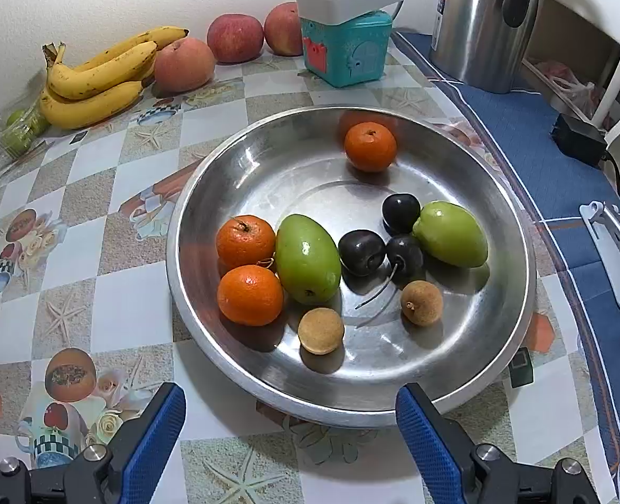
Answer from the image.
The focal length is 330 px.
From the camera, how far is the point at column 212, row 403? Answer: It's 16.3 centimeters away.
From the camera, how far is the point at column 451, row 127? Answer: It's 28.7 centimeters away.
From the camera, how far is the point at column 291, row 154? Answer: It's 25.2 centimeters away.
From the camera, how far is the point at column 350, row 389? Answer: It's 15.9 centimeters away.
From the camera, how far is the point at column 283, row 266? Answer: It's 17.4 centimeters away.
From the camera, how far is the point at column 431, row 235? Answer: It's 19.0 centimeters away.
